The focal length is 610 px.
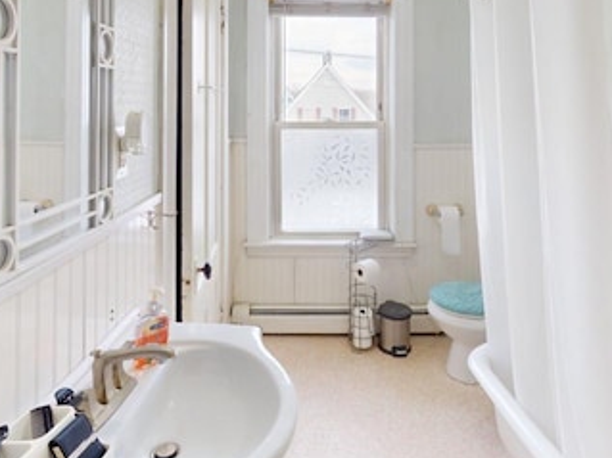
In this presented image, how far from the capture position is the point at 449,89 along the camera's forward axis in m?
3.56

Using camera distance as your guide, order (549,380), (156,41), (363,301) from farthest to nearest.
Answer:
(363,301) → (156,41) → (549,380)

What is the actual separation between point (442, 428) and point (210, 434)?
160cm

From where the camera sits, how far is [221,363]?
1.36m

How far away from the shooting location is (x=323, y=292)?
3.68m

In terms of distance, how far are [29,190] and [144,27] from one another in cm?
90

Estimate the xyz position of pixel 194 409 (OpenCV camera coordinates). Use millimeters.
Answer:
(-231, 374, 1281)

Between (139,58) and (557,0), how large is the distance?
1.09 m

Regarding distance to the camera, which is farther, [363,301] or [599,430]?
[363,301]

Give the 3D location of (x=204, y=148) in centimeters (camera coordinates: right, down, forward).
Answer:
(-45, -36, 270)

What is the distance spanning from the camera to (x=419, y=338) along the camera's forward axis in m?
3.63

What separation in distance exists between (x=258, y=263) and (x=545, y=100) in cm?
252

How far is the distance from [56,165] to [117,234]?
1.33 feet

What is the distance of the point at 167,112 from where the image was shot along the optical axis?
83.6 inches

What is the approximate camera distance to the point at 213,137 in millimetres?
2952

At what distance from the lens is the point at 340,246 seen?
3.65 meters

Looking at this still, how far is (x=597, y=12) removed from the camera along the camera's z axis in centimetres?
125

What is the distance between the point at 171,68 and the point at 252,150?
1400 mm

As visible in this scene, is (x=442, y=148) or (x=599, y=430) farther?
(x=442, y=148)

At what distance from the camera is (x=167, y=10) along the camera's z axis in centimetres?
203

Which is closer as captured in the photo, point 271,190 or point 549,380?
point 549,380

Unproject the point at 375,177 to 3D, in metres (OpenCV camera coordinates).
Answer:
(0.42, -0.32, 3.72)

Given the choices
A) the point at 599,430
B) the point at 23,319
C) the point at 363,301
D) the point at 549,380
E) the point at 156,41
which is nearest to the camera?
the point at 23,319
